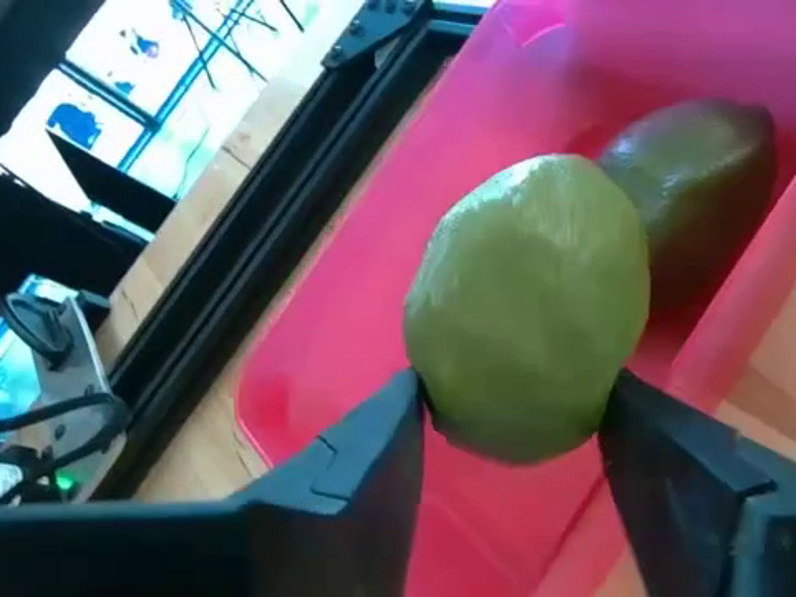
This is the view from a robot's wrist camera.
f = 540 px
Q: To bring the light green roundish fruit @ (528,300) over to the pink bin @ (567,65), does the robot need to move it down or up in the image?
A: Up
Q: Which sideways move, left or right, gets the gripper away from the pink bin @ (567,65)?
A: Left
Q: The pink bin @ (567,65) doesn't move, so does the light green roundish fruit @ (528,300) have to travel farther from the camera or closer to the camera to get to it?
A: Farther
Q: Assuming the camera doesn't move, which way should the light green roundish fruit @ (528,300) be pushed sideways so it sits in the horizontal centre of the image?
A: Left
